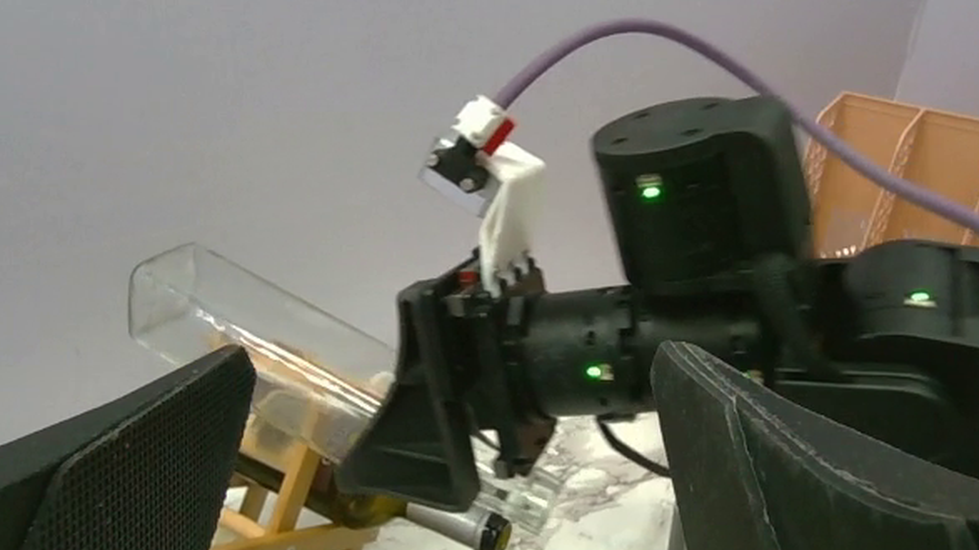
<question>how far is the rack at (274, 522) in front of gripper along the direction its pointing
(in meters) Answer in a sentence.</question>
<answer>The rack at (274, 522) lies ahead of the gripper tips, along the gripper axis, by 0.094 meters.</answer>
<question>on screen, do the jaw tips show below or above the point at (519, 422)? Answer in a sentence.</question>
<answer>The jaw tips appear above the point at (519, 422) in the photo.</answer>
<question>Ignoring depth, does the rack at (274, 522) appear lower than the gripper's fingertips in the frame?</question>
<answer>Yes.</answer>
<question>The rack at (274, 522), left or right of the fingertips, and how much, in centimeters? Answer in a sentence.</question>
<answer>Compared with the fingertips, the rack at (274, 522) sits off to the side by 13.0 centimeters left.</answer>
